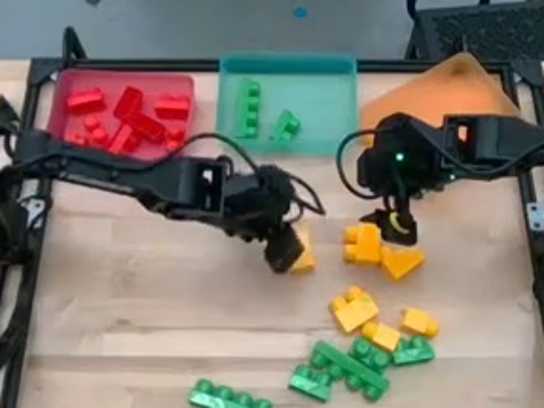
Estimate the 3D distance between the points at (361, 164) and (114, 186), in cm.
33.4
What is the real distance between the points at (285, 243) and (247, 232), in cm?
5.7
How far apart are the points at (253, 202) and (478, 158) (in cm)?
28.0
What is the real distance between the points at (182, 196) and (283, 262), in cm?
18.5
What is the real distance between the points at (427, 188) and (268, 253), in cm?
24.0
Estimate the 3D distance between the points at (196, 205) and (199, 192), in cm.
2.0
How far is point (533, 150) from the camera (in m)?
0.706
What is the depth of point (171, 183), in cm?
74.7
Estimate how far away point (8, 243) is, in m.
0.895
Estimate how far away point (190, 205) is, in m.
0.746
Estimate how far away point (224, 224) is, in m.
0.823
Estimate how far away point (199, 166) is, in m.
0.777
